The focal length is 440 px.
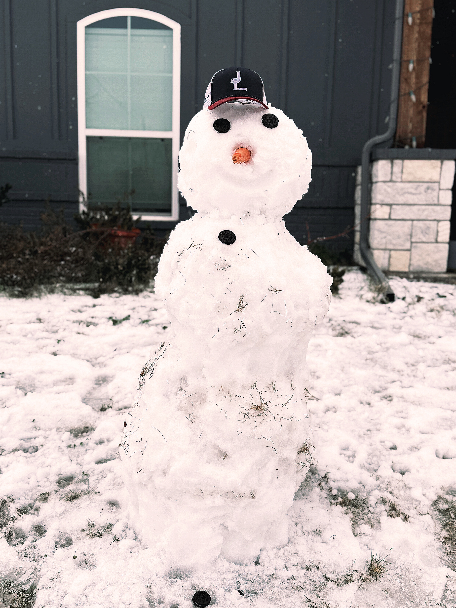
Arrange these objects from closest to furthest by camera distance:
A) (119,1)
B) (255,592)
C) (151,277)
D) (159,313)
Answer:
1. (255,592)
2. (159,313)
3. (151,277)
4. (119,1)

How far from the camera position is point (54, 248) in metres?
4.34

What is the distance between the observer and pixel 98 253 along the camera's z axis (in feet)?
15.0

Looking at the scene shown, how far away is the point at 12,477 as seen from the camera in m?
1.70

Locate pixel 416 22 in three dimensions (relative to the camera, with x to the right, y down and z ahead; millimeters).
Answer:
(2083, -3108, 4914)

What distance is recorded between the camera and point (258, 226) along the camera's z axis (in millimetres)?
1406

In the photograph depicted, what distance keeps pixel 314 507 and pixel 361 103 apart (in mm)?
5531

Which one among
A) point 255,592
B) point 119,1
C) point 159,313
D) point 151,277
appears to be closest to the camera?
point 255,592

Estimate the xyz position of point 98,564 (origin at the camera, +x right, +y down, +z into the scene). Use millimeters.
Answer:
(-391, 787, 1344)

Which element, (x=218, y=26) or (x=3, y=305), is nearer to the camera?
(x=3, y=305)

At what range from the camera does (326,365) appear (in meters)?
2.86

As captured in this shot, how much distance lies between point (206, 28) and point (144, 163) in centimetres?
183

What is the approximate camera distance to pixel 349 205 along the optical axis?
5.88m

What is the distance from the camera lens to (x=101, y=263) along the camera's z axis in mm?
4422

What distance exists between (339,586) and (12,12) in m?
6.90

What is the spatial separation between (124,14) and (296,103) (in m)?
2.45

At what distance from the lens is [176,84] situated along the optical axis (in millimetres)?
5703

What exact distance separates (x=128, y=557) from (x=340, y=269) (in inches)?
178

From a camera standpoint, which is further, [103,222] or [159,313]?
[103,222]

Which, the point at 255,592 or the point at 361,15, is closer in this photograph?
the point at 255,592

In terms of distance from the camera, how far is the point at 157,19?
18.4ft

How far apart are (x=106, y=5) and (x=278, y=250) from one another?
5.79 metres

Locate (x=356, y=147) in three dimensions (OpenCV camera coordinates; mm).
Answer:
(1695, -2067, 5855)
